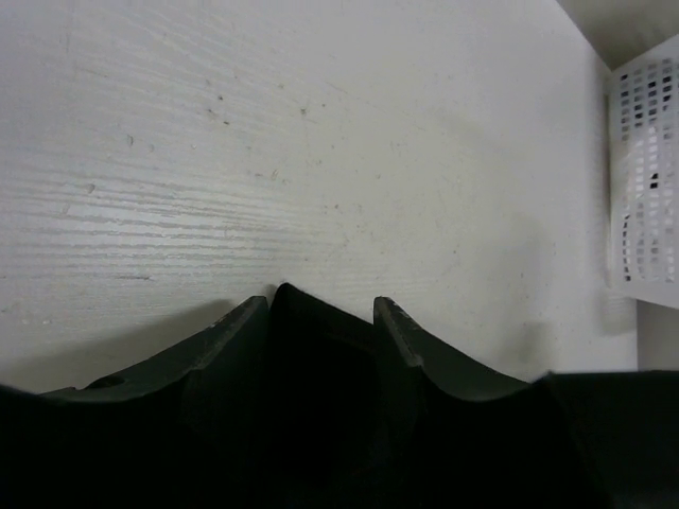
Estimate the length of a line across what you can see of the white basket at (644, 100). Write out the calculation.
Physical size ~ 28.1 cm
Edges: (643, 55), (643, 299)
Apparent size = 299 - 55 = 244 px
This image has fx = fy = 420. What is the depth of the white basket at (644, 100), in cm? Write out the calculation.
Depth = focal length * physical size / apparent size = 420 * 28.1 / 244 = 48.4 cm
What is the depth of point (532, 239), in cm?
34.4
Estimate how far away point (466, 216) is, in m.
0.271
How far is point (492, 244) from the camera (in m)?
0.296
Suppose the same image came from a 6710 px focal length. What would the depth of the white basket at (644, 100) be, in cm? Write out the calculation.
Depth = focal length * physical size / apparent size = 6710 * 28.1 / 244 = 772.8 cm
